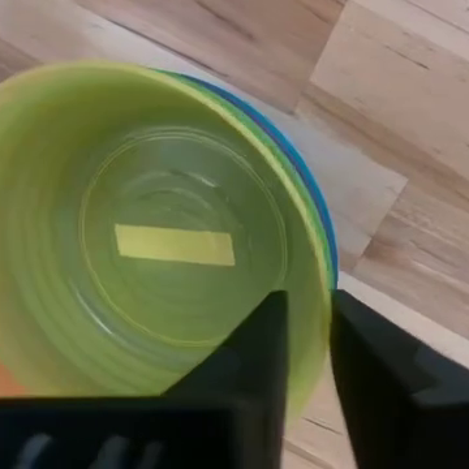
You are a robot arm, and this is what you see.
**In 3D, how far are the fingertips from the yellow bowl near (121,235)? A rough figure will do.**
~8 centimeters

